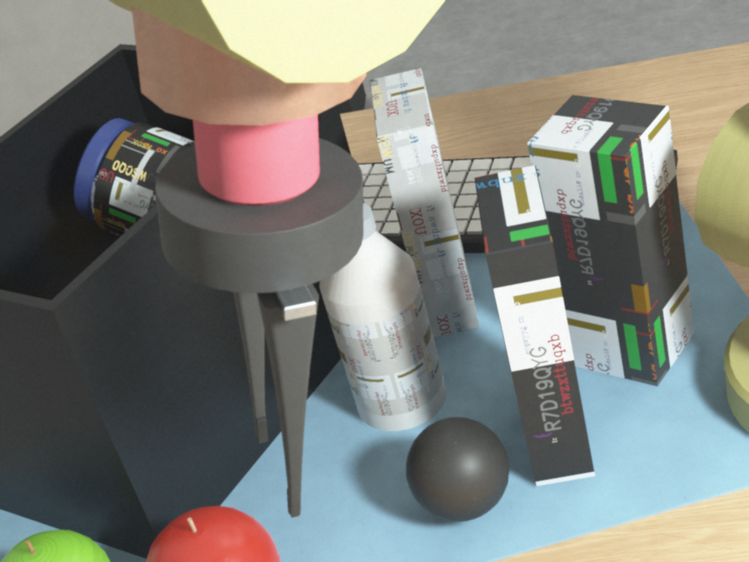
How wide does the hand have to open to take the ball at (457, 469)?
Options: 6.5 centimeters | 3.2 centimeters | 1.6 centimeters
6.5 centimeters
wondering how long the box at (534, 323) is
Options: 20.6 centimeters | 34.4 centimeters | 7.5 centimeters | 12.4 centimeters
20.6 centimeters
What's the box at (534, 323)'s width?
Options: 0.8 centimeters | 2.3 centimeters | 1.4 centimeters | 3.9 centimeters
3.9 centimeters
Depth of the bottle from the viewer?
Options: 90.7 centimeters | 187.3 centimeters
90.7 centimeters
